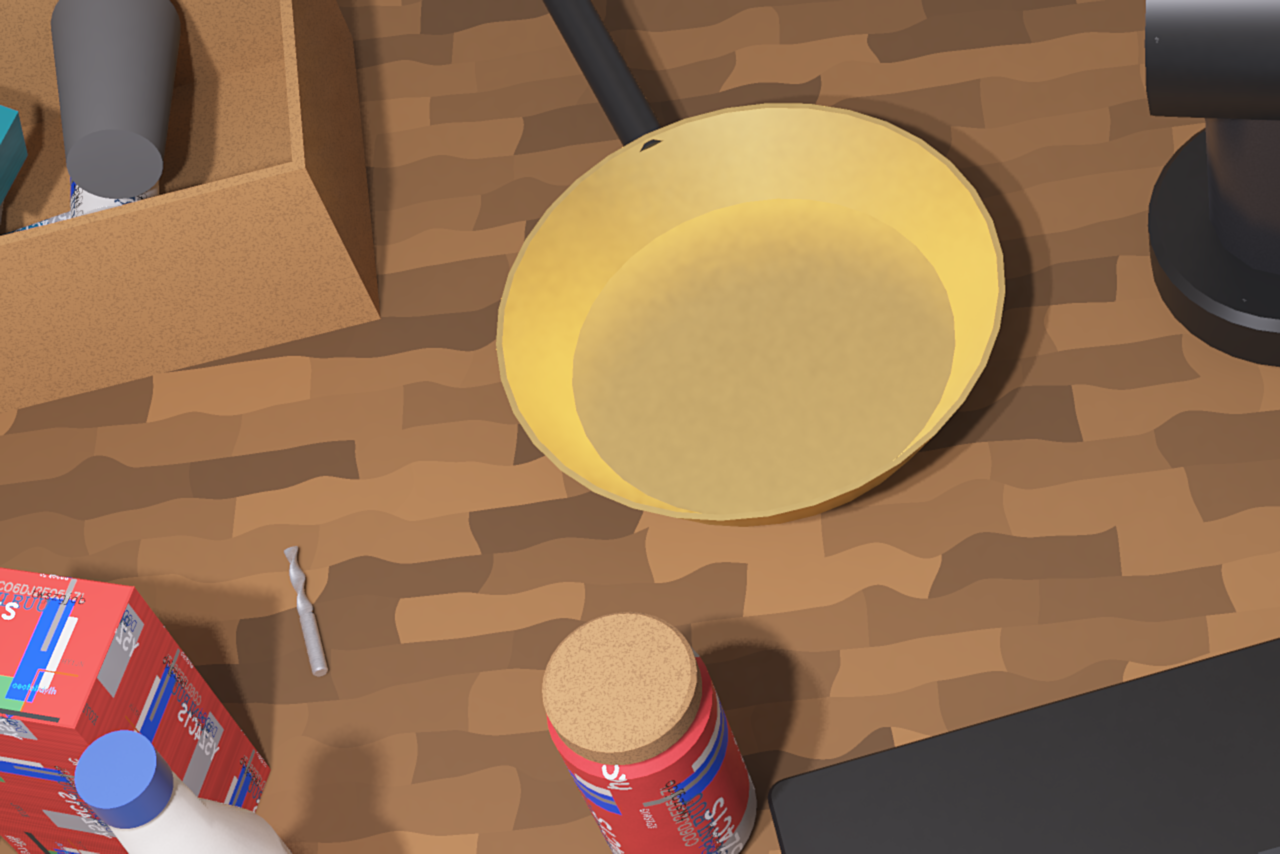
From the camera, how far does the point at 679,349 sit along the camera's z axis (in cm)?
121.3

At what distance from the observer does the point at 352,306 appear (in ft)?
4.127

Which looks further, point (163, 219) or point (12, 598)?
point (163, 219)

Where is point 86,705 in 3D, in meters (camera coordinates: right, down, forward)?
(-0.215, 0.108, 0.975)

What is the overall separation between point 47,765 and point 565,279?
1.189 feet

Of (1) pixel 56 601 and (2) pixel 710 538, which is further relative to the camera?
(2) pixel 710 538

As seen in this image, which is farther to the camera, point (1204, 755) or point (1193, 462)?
point (1193, 462)

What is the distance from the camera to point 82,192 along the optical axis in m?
1.295

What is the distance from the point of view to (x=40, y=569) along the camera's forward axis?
1226 millimetres

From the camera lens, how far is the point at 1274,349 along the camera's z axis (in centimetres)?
112.5

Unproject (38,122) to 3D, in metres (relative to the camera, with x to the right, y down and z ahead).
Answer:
(-0.334, -0.169, 1.396)

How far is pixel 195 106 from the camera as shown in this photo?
4.520ft

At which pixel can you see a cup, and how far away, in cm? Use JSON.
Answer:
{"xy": [115, 90], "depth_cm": 125.3}

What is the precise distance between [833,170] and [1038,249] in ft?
0.356

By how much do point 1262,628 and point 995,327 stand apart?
0.585 ft

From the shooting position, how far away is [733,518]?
1.103 meters

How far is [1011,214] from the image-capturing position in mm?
1221

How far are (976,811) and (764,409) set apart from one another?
235 mm
